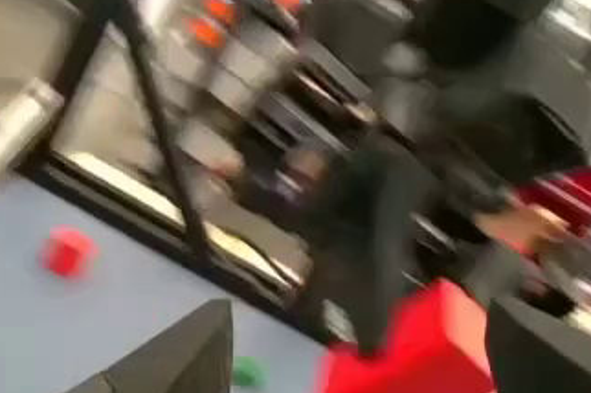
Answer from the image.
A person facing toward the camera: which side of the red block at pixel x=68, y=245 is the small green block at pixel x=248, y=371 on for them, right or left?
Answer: left
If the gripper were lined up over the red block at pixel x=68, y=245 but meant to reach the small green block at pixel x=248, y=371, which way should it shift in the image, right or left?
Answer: right
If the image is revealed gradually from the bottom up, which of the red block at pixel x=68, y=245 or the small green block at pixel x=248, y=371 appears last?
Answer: the red block
